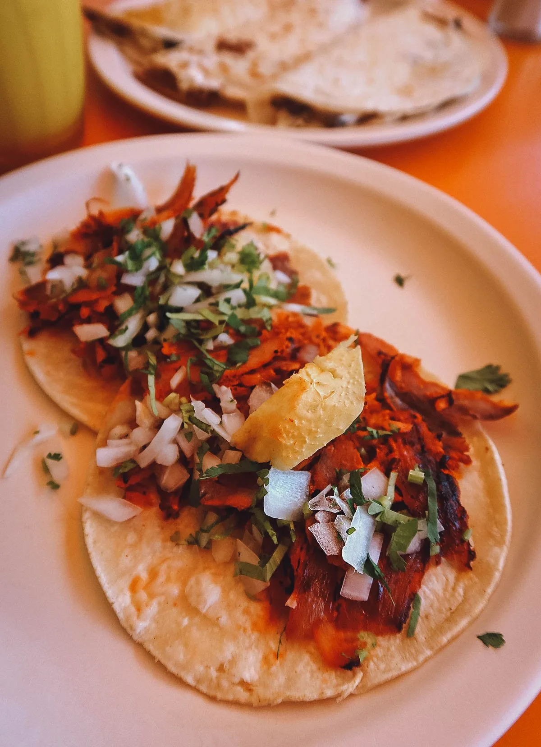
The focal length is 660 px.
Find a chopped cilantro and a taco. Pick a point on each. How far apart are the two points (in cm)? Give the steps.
Chopped cilantro: at (483, 380), depth: about 22.5 cm
Taco: at (301, 528), depth: about 17.4 cm
Difference across the image: about 7.5 cm
Depth difference = 22.5 - 17.4 = 5.1 cm
Distance = sqrt(difference across the image^2 + depth difference^2) = sqrt(7.5^2 + 5.1^2) = 9.1 cm
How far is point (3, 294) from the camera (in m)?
0.232
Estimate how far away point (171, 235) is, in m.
0.231
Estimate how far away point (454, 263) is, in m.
0.256
